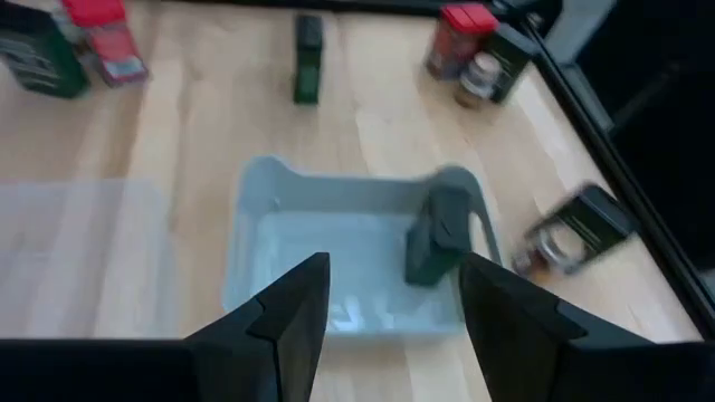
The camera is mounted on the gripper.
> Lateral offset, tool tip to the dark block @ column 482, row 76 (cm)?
Right by 13.6 cm
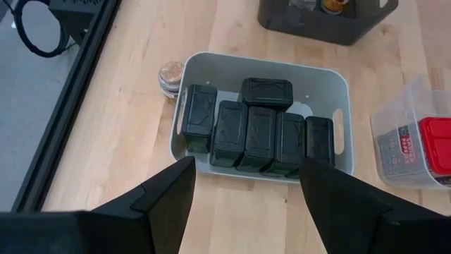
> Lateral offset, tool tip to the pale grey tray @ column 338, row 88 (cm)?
Right by 12.6 cm
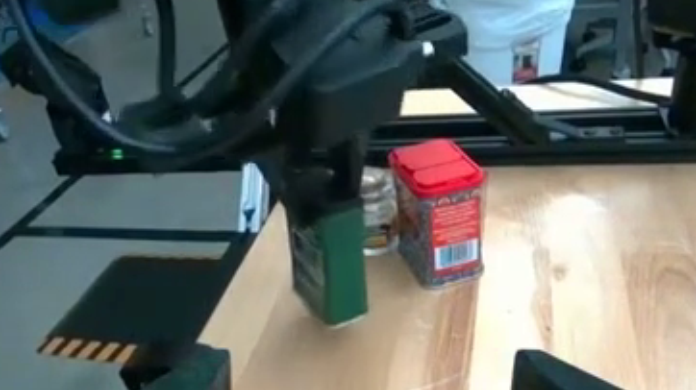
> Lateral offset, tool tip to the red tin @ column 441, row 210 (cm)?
Right by 7.0 cm
